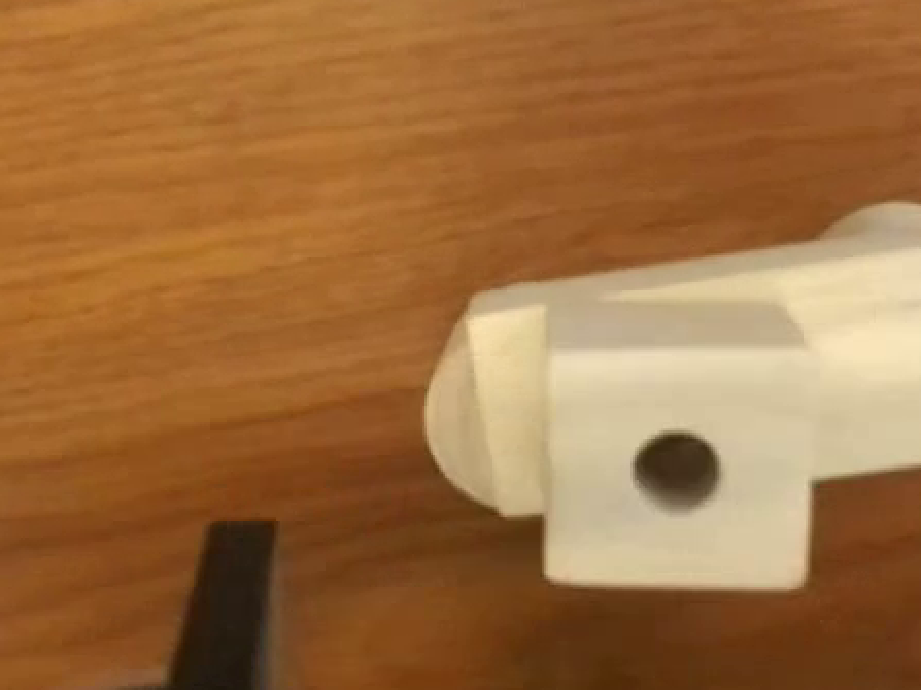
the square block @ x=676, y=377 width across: 3.4 cm
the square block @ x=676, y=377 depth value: 19.4 cm
